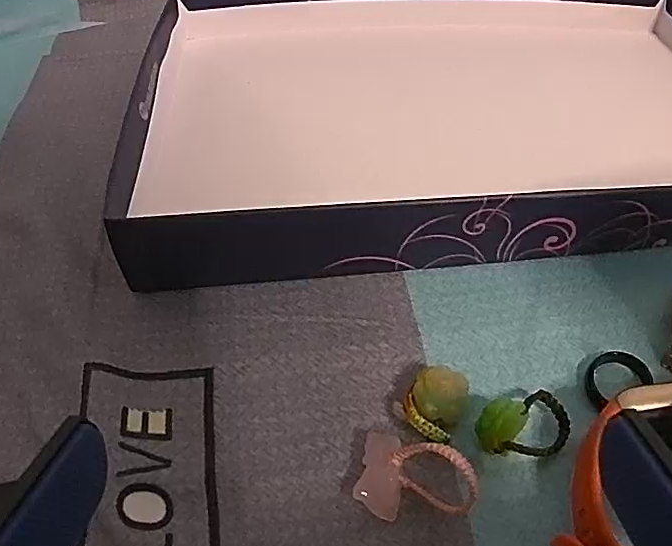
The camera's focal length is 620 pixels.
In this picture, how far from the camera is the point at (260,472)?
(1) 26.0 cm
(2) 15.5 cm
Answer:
2
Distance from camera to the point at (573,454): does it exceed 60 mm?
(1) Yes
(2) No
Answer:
1
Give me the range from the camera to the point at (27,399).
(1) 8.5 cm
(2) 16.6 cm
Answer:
2
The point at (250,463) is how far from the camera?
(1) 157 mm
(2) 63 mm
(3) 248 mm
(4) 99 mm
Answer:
1
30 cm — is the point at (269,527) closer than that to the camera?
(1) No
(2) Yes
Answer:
2
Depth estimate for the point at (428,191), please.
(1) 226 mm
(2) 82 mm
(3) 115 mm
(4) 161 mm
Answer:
1
